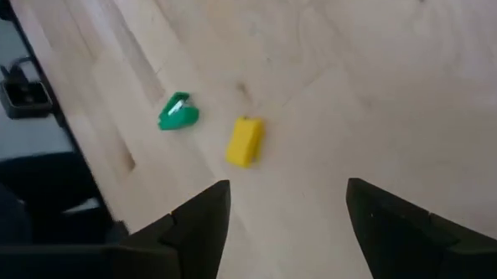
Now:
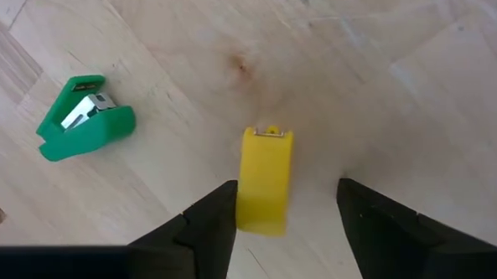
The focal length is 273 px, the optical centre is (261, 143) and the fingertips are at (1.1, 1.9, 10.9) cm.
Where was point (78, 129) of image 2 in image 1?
[173, 115]
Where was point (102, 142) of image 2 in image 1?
[183, 122]
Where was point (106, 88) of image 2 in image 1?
[189, 99]
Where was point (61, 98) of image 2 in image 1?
[170, 101]
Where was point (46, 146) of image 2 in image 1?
[161, 123]
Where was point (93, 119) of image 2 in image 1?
[180, 111]
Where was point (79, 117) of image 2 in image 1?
[175, 110]
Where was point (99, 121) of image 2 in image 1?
[182, 112]
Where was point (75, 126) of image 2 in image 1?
[172, 114]
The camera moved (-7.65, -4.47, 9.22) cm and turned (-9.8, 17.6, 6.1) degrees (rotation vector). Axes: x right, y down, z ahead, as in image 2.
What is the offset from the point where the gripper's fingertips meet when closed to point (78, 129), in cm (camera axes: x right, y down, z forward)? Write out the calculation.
In image 1: (173, 115)
Lens distortion: small
Corrected for the turn = (173, 115) rotated by (9.8, -17.6, -6.1) degrees = (55, 74)
Shift in y = 74 − 129 = -55 px
Pixels from centre = 74 − 143 = -69 px
Depth = (focal length × move down − pixels from centre × move ahead) ÷ shift = (273 × (-4.47) − (-69) × 9.22) ÷ (-55) = (-1220.31 − (-636.18)) ÷ (-55) = -584.13 ÷ (-55) = 10.6 cm
Right of the camera = (x − centre x) × depth ÷ focal length = (78 − 261) × 10.6 ÷ 273 = -7.1 cm
Down from the camera = (y − centre y) × depth ÷ focal length = (129 − 143) × 10.6 ÷ 273 = -0.5 cm
From the fingertips = (right, down, depth) − fingertips = (-7.1, -0.5, 10.6) − (1.1, 1.9, 10.9) = (-8.2, -2.4, -0.3) cm
Would closing now pinch that exact spot? no
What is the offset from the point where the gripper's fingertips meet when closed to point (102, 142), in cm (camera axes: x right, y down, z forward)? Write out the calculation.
In image 1: (183, 122)
Lens distortion: small
Corrected for the turn = (183, 122) rotated by (9.8, -17.6, -6.1) degrees = (71, 82)
Shift in y = 82 − 142 = -60 px
Pixels from centre = 82 − 143 = -61 px
Depth = (focal length × move down − pixels from centre × move ahead) ÷ shift = (273 × (-4.47) − (-61) × 9.22) ÷ (-60) = (-1220.31 − (-562.42)) ÷ (-60) = -657.89 ÷ (-60) = 11.0 cm
Right of the camera = (x − centre x) × depth ÷ focal length = (102 − 261) × 11.0 ÷ 273 = -6.4 cm
Down from the camera = (y − centre y) × depth ÷ focal length = (142 − 143) × 11.0 ÷ 273 = 0.0 cm
From the fingertips = (right, down, depth) − fingertips = (-6.4, 0.0, 11.0) − (1.1, 1.9, 10.9) = (-7.5, -1.9, 0.1) cm
Would closing now pinch that exact spot? no
